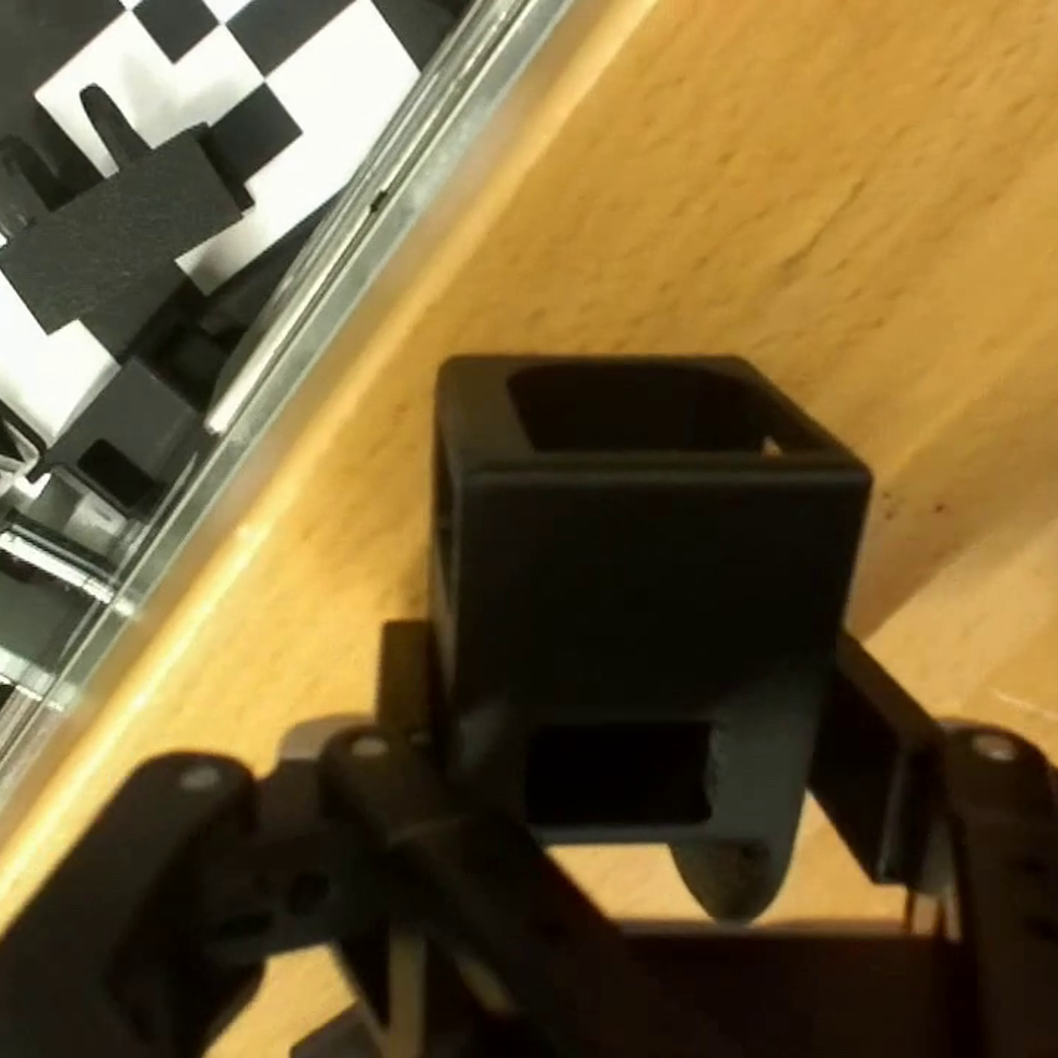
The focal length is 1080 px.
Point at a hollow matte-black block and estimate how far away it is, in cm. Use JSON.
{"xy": [656, 589], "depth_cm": 12.0}
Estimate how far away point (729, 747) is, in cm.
12.9
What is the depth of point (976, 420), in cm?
16.1
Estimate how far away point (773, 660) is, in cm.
12.4
